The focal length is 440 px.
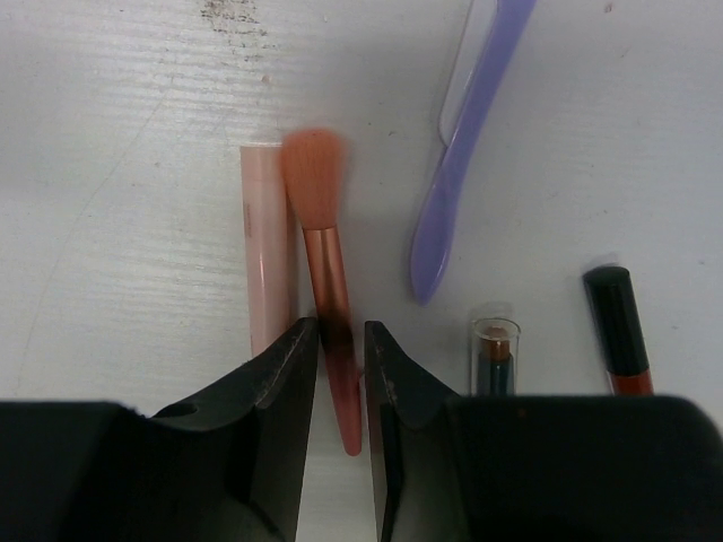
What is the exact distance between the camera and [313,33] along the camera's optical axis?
12.0cm

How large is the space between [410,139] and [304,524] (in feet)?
0.510

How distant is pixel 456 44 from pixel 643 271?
0.326 feet

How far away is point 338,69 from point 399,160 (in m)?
0.031

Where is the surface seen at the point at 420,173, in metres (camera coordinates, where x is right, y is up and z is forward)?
(0.019, 0.032, 0.135)

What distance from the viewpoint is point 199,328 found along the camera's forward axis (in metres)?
0.147

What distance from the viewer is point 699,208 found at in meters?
0.145

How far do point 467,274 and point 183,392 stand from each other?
107mm

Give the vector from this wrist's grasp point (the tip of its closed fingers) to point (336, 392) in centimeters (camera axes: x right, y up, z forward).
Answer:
(-0.2, -2.3, 0.4)

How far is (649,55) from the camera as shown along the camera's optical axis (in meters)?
0.128

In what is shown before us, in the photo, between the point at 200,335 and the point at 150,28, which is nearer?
the point at 150,28

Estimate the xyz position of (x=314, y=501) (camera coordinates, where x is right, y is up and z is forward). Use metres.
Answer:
(-0.017, -0.090, 0.177)

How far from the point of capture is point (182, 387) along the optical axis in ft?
0.508

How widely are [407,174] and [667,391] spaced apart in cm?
13.5

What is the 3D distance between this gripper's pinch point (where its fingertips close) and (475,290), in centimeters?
4.7

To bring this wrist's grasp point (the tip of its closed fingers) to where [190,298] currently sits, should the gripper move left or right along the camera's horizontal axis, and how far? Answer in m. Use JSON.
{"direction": "left", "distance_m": 0.049}

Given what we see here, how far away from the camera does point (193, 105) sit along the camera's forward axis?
12.4 cm

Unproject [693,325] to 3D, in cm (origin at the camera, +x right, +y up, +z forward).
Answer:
(12.4, -1.7, 16.0)

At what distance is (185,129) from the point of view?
0.413 ft

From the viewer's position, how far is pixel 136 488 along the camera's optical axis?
1.60 inches

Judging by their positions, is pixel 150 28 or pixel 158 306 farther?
pixel 158 306

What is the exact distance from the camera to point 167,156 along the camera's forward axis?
12.8 cm

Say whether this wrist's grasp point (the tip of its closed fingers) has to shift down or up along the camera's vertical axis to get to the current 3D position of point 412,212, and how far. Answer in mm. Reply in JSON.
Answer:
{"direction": "up", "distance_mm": 37}

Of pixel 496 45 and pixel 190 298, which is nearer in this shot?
pixel 496 45

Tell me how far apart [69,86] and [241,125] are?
0.047 metres
